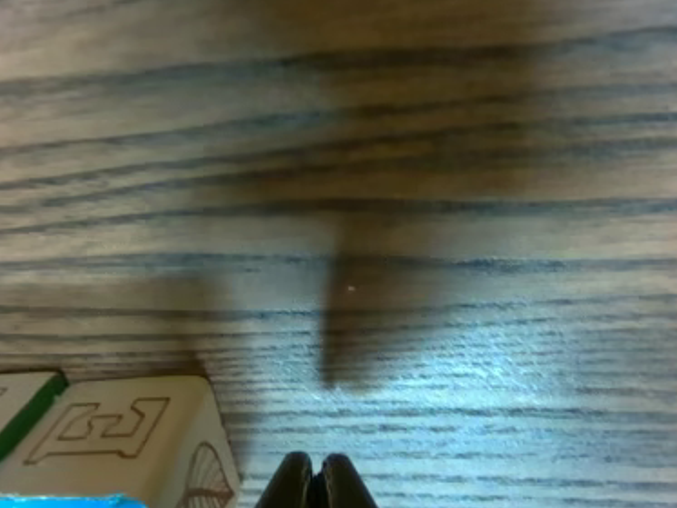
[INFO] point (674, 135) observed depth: 3.3 in.
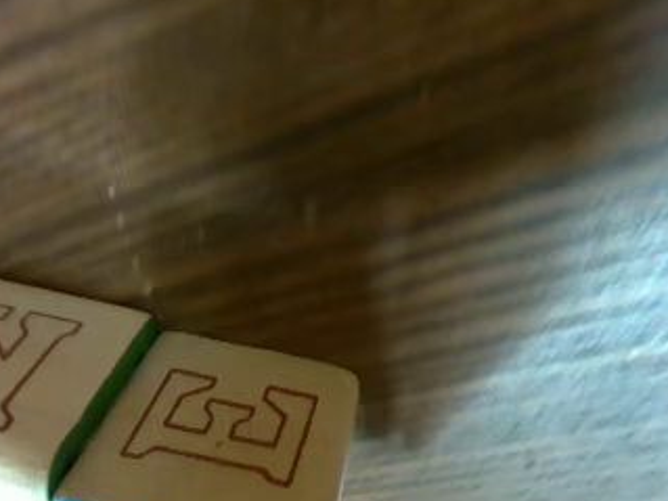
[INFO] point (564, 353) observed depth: 3.3 in.
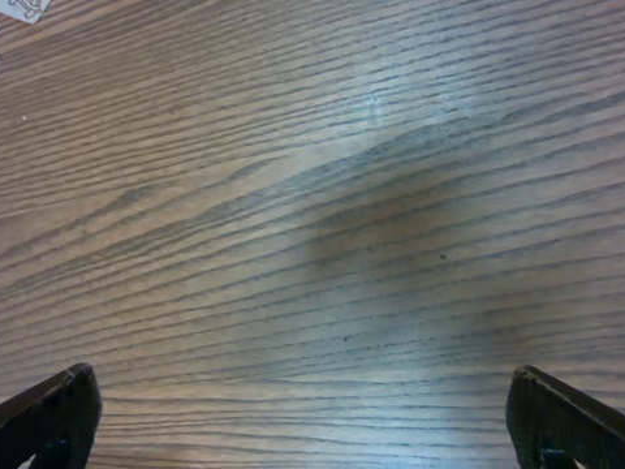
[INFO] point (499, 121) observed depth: 7.5 in.
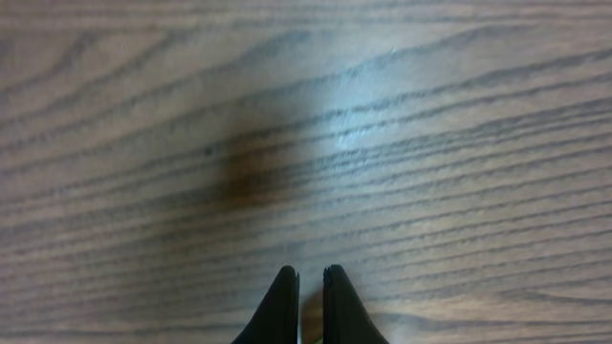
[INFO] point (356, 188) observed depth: 5.2 in.
